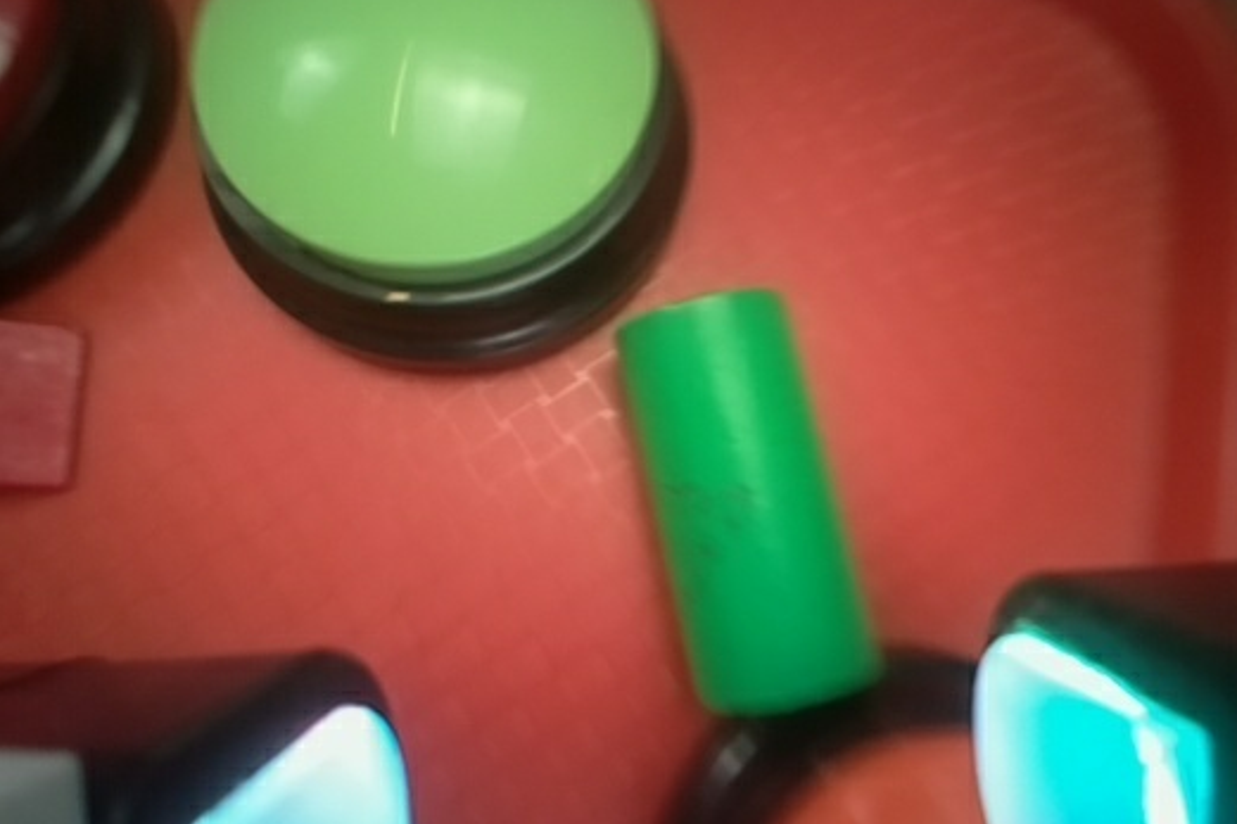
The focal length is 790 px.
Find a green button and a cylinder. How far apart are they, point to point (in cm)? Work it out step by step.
Green button: at (426, 77), depth ~ 11.3 cm
Cylinder: at (746, 502), depth ~ 11.5 cm
Difference in the image plane ~ 7.8 cm
Depth difference = 11.5 - 11.3 = 0.2 cm
Total distance = sqrt(difference in the image plane**2 + depth difference**2) = sqrt(7.8**2 + 0.2**2) = 7.8 cm
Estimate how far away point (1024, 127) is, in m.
0.17
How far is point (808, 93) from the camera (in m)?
0.16
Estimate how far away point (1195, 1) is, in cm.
16.4
